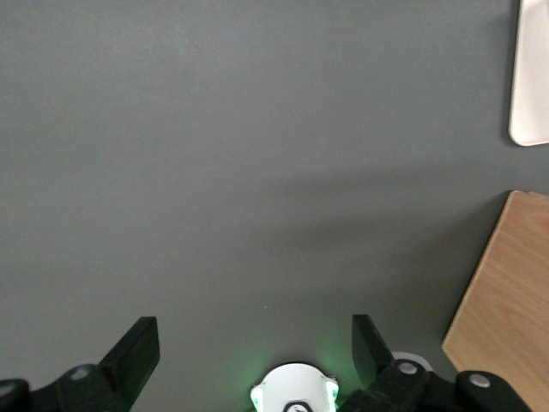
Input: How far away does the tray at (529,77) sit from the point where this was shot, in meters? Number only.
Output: 0.534
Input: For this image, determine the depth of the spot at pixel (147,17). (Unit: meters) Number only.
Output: 0.487
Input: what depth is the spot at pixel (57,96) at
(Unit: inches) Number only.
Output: 20.4
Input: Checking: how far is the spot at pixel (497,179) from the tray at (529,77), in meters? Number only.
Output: 0.169
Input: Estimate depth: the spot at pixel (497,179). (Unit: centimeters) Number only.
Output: 59.0
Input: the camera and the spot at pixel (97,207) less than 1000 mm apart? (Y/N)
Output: Y
